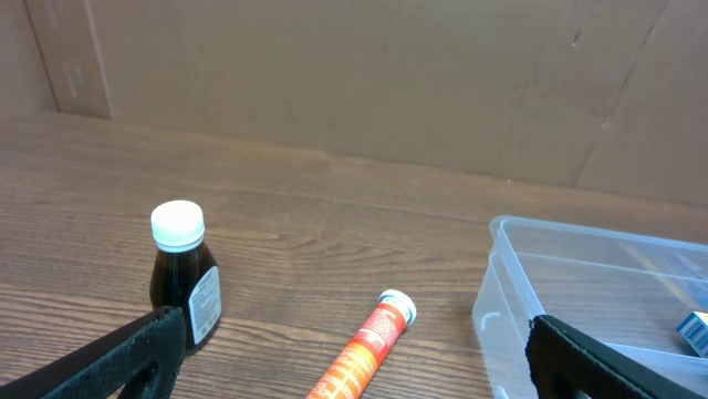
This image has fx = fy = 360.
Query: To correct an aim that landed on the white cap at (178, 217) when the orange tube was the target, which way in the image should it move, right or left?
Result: right
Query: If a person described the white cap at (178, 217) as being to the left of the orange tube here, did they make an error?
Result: no
